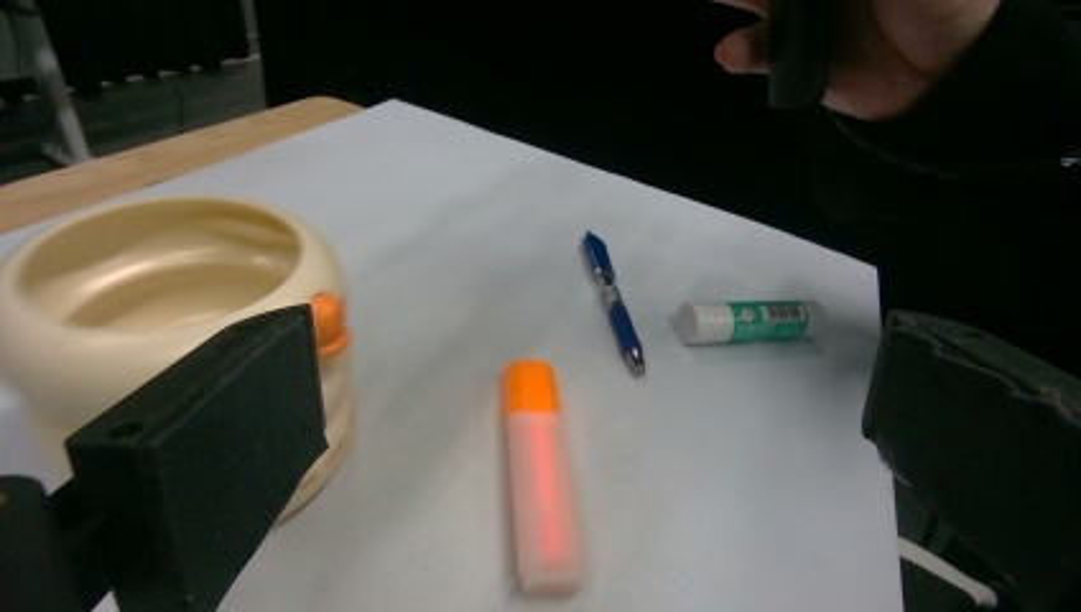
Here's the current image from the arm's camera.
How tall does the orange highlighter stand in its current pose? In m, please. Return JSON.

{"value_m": 0.018}

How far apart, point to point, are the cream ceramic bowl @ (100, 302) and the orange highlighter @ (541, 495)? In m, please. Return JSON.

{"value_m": 0.181}

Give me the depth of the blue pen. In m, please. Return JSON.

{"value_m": 0.398}

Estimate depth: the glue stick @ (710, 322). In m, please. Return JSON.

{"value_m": 0.335}

